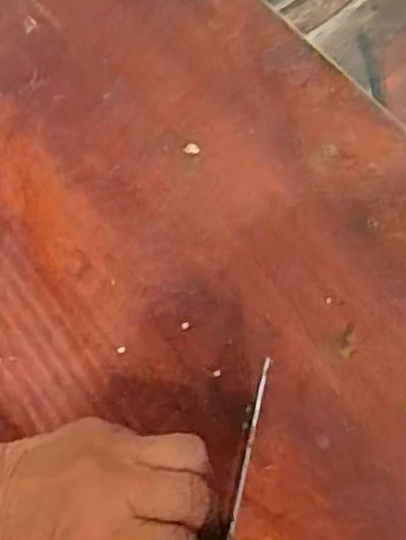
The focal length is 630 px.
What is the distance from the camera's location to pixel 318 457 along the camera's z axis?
0.348 metres

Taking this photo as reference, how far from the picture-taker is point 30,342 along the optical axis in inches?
14.57

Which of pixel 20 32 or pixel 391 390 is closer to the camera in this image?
pixel 391 390

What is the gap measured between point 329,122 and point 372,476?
22.1 centimetres

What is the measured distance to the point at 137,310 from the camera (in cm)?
37.8

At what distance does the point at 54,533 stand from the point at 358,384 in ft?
0.592

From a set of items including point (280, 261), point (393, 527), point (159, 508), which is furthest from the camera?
point (280, 261)

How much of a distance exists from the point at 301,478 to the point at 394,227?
159mm

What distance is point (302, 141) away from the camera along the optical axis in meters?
0.418

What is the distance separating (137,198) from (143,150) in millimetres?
36

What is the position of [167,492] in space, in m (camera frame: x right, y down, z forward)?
(-0.015, 0.096, 0.284)

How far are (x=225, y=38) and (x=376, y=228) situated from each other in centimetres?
18.0

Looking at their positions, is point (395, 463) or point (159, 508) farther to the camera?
point (395, 463)

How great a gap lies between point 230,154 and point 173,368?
5.74 inches

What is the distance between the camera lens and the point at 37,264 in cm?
38.7

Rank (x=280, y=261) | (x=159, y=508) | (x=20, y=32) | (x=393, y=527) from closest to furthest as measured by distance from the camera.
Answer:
(x=159, y=508) < (x=393, y=527) < (x=280, y=261) < (x=20, y=32)

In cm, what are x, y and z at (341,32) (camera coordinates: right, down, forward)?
(10.5, -18.0, 47.2)

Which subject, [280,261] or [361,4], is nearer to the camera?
[280,261]

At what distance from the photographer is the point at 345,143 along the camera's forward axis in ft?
1.372

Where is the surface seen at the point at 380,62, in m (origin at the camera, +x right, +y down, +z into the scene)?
(0.130, -0.152, 0.458)

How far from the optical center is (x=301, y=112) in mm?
426

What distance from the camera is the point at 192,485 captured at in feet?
0.955

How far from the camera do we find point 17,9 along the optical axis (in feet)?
1.505
